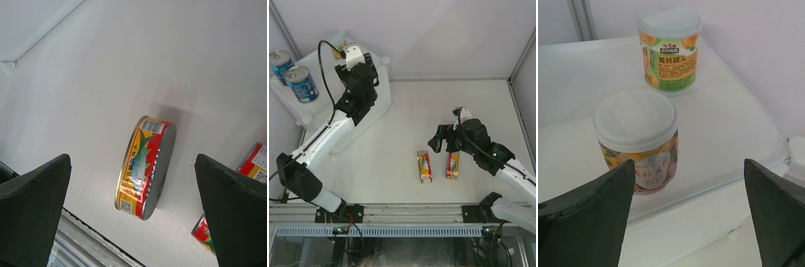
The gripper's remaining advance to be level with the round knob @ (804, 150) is 6.7 cm.
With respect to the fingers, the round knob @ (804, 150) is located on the right.
